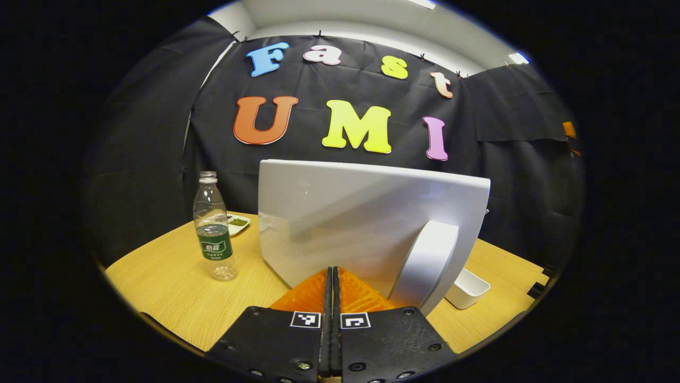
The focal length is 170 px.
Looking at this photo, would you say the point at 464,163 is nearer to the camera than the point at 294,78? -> nope
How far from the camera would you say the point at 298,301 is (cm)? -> 8.7 cm
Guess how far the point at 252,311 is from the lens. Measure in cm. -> 6.1 cm
